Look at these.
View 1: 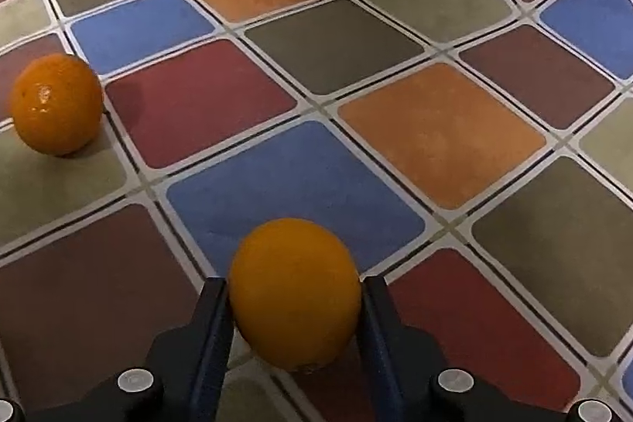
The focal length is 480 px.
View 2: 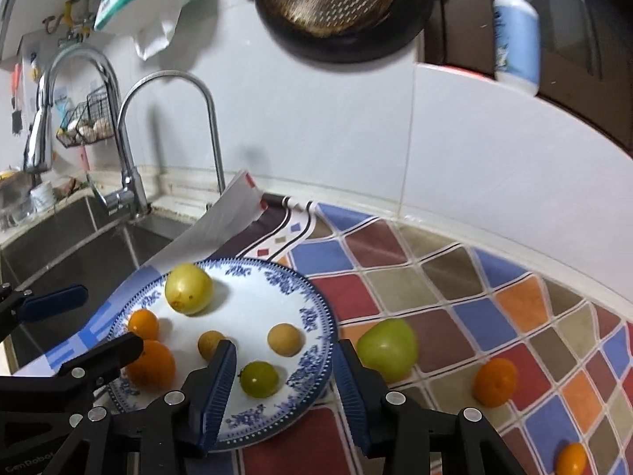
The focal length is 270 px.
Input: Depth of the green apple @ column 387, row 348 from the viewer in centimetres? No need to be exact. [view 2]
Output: 18
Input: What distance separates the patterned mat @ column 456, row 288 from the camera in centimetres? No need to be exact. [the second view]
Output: 28
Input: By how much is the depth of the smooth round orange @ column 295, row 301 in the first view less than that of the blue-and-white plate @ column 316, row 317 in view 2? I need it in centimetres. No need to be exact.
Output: 14
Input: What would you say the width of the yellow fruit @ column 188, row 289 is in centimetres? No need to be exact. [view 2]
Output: 5
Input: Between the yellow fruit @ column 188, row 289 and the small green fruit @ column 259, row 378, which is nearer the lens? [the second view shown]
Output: small green fruit
